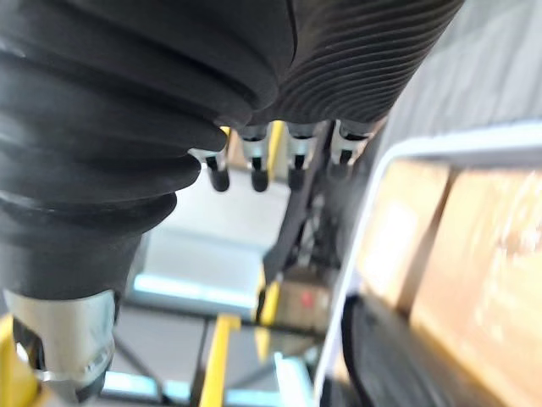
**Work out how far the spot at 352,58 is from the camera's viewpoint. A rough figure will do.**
3 inches.

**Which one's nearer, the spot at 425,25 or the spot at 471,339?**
The spot at 425,25.

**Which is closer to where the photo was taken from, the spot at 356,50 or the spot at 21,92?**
The spot at 21,92.

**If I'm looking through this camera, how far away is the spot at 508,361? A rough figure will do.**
8 inches.

